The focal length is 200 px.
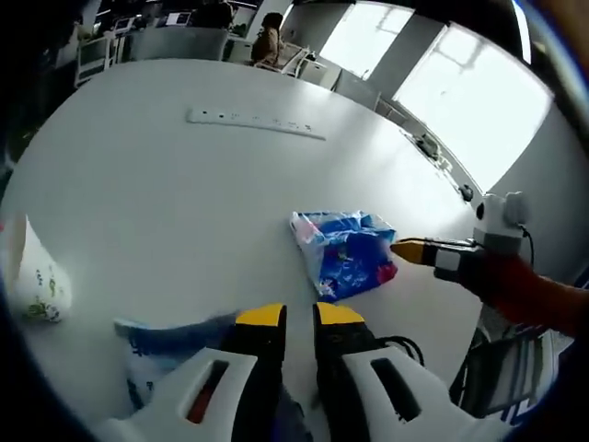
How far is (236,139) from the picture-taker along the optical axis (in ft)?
0.899

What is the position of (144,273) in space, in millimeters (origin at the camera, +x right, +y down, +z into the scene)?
(-131, 46, 119)

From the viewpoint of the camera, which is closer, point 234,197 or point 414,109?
point 234,197

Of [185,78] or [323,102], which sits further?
[323,102]

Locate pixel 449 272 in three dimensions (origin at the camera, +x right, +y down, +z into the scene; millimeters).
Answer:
(171, 61, 168)

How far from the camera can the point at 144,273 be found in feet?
0.390

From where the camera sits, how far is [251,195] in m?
0.222

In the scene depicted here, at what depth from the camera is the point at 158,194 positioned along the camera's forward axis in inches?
6.49

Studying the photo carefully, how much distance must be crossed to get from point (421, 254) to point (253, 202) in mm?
210

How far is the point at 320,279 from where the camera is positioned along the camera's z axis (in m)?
0.184

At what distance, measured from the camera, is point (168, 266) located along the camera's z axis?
0.135 meters

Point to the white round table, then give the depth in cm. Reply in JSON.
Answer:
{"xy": [184, 184], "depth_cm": 18.8}

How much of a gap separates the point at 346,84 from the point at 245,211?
1372 millimetres

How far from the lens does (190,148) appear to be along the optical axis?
222 mm

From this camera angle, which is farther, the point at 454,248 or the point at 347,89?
the point at 347,89

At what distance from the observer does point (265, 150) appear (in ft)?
0.941

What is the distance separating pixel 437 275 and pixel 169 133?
0.418 meters

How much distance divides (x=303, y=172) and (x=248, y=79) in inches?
18.02
